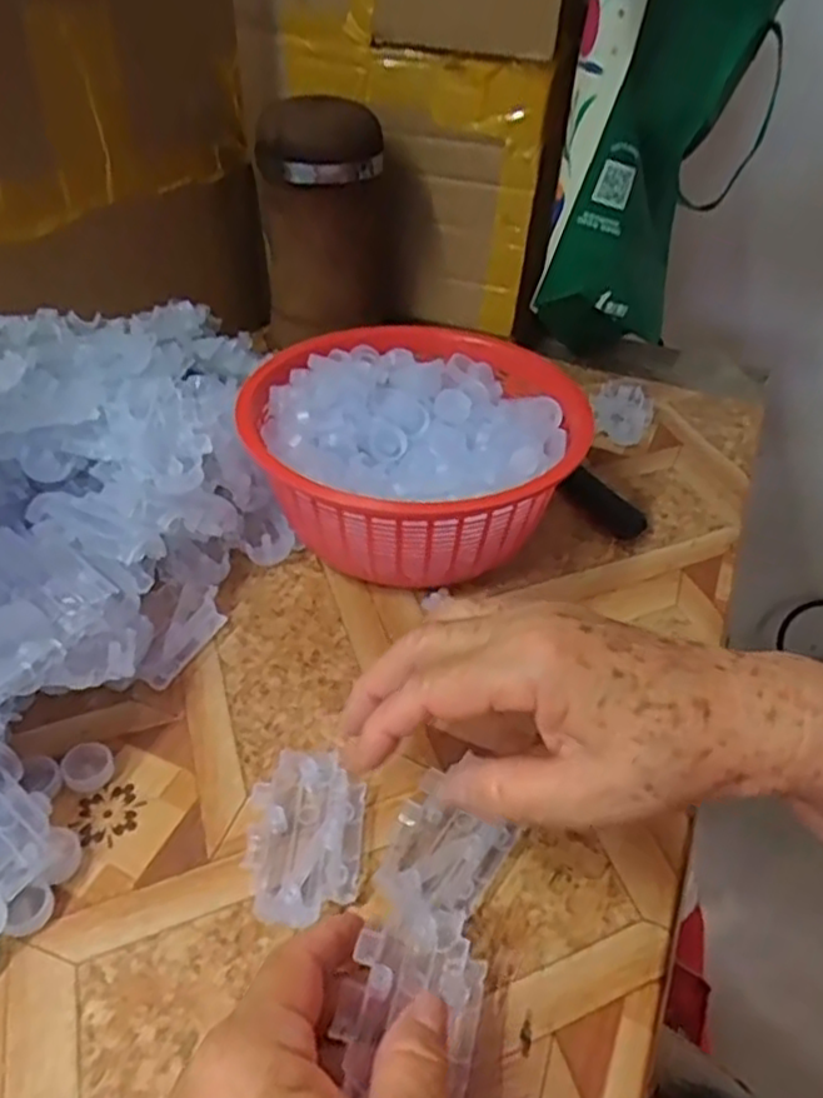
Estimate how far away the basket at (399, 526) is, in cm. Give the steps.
Edges: (237, 434), (593, 434)
True size ≈ 20.6 cm
Apparent size = 593 − 237 = 356 px
Focal length ≈ 830 px
Depth = focal length × true size / apparent size = 830 × 20.6 / 356 = 48.0 cm
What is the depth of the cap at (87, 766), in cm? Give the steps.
Edges: (60, 769), (114, 769)
True size ≈ 2.3 cm
Apparent size = 114 − 60 = 54 px
Depth = focal length × true size / apparent size = 830 × 2.3 / 54 = 35.4 cm
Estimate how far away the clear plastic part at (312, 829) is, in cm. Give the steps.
Edges: (310, 752), (300, 929)
True size ≈ 7.1 cm
Apparent size = √((310 − 300)² + (929 − 752)²) = 177 px
Depth = focal length × true size / apparent size = 830 × 7.1 / 177 = 33.3 cm
